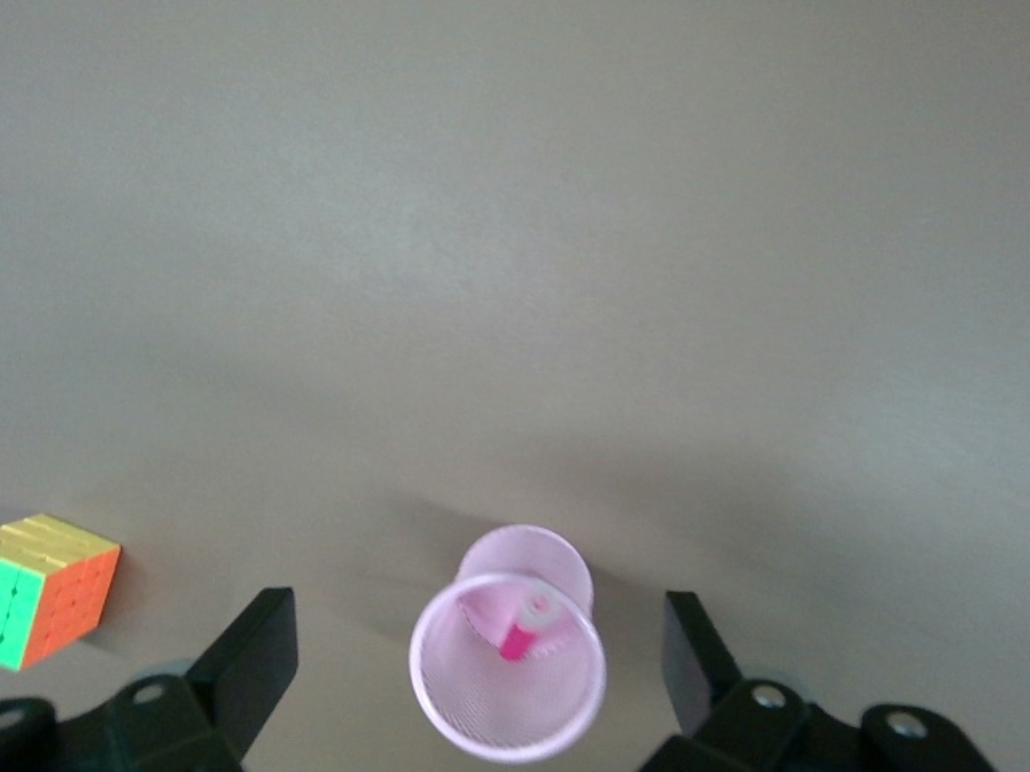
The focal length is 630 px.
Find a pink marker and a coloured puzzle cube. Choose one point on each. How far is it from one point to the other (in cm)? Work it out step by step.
Pink marker: at (531, 610), depth ~ 35.1 cm
Coloured puzzle cube: at (55, 563), depth ~ 36.0 cm
Difference across the image ~ 27.8 cm
Depth difference = 36.0 - 35.1 = 0.9 cm
Distance = sqrt(difference across the image**2 + depth difference**2) = sqrt(27.8**2 + 0.9**2) = 27.8 cm
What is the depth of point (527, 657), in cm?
37.4
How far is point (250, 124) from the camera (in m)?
0.379
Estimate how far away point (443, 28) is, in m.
0.365
